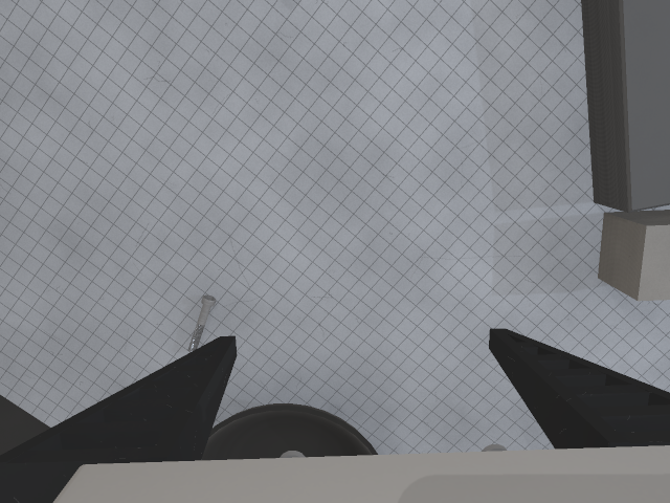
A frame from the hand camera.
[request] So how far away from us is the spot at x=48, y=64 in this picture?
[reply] About 251 mm.
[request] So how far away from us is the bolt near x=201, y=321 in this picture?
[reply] About 279 mm.
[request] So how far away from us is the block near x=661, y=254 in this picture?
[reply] About 236 mm.
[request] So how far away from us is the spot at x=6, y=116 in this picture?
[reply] About 257 mm.
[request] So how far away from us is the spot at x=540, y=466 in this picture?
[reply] About 74 mm.
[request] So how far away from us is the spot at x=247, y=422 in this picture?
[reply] About 290 mm.
